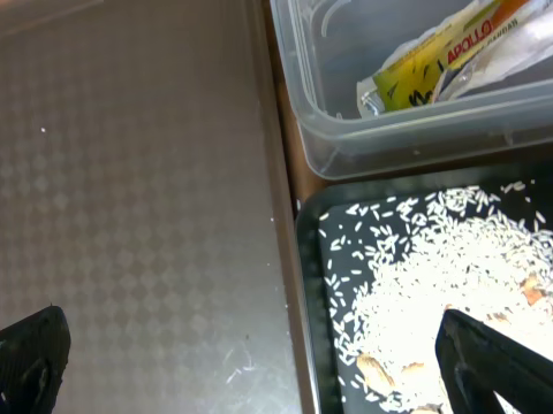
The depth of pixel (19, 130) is 30cm.
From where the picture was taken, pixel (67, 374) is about 28cm away.
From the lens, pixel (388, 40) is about 25cm away.
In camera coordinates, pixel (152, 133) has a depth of 27cm.
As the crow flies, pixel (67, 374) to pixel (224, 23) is 29cm.
